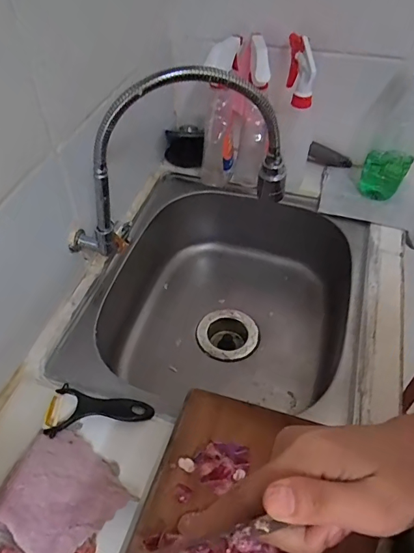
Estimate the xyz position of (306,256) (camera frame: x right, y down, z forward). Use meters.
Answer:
(0.186, -0.037, 0.813)

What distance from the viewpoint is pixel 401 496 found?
7.88 inches

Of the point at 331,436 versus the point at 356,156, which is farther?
the point at 356,156

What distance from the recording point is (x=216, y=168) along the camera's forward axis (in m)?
0.78

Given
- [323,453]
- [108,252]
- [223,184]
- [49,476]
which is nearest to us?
[323,453]

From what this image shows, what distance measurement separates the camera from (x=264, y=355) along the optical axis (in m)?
0.73

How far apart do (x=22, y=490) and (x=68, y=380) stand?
156 millimetres

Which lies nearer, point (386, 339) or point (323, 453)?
point (323, 453)

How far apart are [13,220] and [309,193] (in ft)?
1.66

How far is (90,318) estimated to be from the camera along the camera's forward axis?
2.073ft

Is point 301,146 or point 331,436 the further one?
point 301,146

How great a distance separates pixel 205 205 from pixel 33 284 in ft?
1.11

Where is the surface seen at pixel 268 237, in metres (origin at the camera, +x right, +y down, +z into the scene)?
(0.117, -0.074, 0.832)

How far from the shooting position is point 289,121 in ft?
2.64

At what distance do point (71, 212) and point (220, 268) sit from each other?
1.098 ft

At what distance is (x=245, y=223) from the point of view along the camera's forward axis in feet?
2.72

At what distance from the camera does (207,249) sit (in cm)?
86.7

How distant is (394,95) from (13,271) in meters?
0.68

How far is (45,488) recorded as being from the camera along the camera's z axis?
1.359 ft

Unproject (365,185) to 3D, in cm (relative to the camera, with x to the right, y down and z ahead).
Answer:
(28.3, -16.1, 79.0)

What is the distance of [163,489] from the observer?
0.42 meters

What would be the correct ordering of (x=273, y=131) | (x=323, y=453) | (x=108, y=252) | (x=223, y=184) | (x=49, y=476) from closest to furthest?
(x=323, y=453)
(x=49, y=476)
(x=273, y=131)
(x=108, y=252)
(x=223, y=184)

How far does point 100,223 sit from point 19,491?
32.5 centimetres
